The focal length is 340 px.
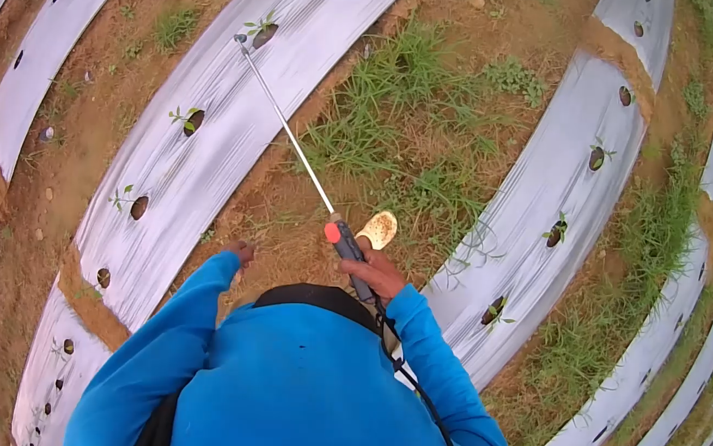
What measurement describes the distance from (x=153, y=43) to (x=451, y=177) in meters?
1.490

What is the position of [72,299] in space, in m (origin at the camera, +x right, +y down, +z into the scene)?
(-1.369, 0.410, 1.168)

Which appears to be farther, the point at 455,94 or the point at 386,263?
the point at 455,94

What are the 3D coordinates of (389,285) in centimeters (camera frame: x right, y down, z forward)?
(5.0, 9.1, 48.2)

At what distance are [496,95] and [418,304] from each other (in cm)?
117.8

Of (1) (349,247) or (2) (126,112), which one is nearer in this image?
(1) (349,247)

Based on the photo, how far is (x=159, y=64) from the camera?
123.6cm

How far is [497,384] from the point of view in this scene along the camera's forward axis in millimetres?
1441

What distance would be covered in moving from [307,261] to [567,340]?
1.345 metres

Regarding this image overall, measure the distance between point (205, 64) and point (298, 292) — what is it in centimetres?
99.2

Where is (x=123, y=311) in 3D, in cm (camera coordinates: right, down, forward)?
(-101.8, 41.5, 118.4)

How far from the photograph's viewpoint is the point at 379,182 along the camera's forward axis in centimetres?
131.3

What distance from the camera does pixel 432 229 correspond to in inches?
50.64

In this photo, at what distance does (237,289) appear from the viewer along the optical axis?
1354 mm

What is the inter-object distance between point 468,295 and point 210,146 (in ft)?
3.637

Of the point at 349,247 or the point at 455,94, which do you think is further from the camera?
the point at 455,94

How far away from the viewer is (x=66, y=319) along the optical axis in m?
1.200

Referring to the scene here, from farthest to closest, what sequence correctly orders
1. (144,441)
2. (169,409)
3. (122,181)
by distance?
(122,181) > (169,409) > (144,441)

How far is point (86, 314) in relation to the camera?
45.70 inches

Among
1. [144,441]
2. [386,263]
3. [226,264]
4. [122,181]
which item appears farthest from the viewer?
[122,181]

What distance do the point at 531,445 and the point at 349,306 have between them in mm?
1710

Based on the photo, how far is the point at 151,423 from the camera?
17.8 centimetres

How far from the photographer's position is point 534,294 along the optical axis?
1.184 metres
